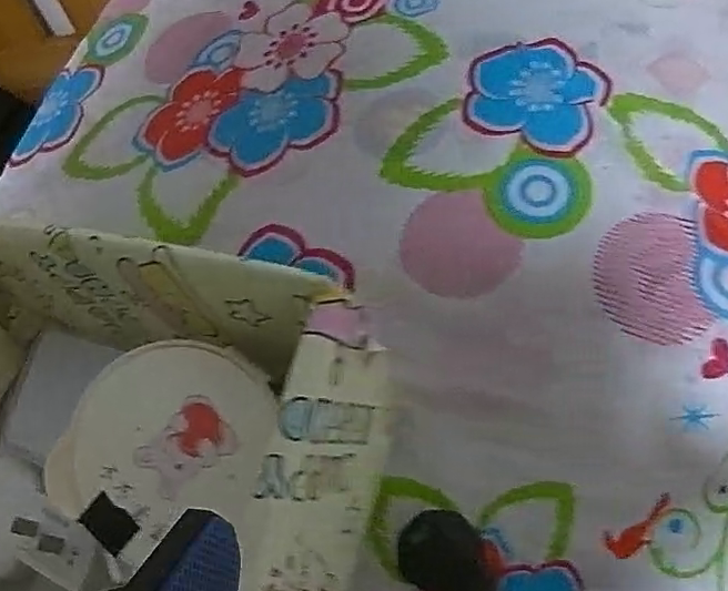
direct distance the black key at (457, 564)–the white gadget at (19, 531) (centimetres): 16.5
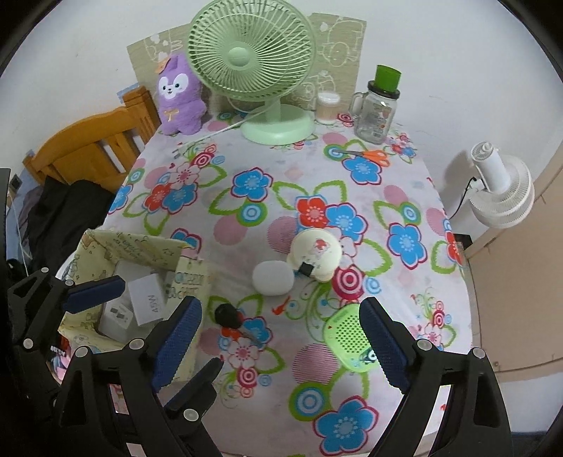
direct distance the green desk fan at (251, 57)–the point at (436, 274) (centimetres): 44.6
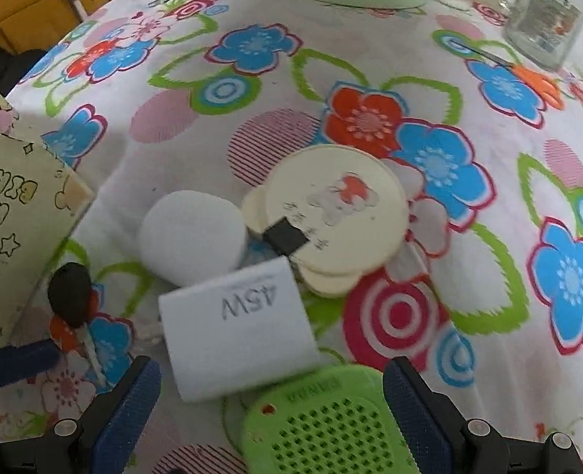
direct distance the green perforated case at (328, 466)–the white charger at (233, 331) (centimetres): 7.1
